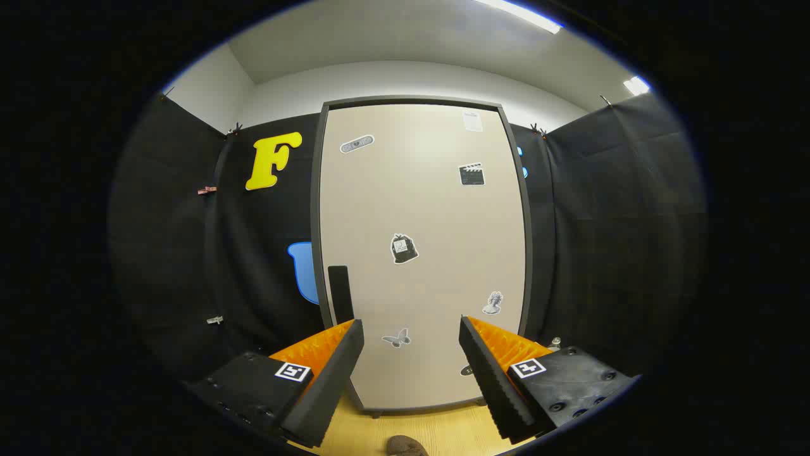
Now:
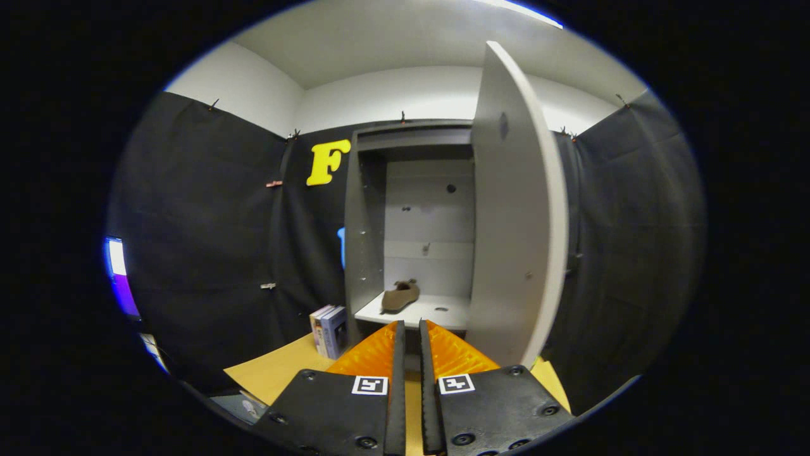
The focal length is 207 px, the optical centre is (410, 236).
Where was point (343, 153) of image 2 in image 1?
[292, 148]
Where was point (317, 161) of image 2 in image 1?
[260, 159]
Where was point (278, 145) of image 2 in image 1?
[216, 142]
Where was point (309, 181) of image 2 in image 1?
[248, 185]
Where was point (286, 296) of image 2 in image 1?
[239, 331]
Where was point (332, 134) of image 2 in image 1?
[281, 127]
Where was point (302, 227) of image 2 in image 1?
[243, 244]
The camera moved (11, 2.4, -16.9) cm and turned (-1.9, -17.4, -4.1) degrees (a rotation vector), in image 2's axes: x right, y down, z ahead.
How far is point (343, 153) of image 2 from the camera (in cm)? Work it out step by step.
Same point in image 1: (292, 148)
Lens distortion: too large to triangulate
Estimated depth ≈ 98.0 cm
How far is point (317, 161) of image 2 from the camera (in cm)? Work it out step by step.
Same point in image 1: (260, 159)
Lens distortion: too large to triangulate
Estimated depth ≈ 100.3 cm
